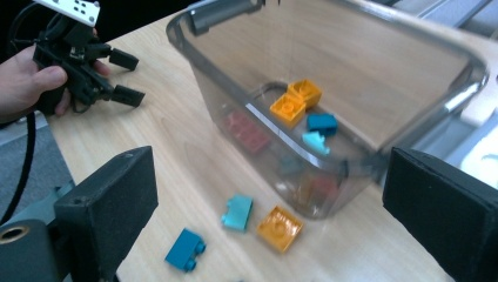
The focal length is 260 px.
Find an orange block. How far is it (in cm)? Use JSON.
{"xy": [278, 228], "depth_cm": 23.5}
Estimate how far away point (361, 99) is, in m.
0.285
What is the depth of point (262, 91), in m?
0.365
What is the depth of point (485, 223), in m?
0.057
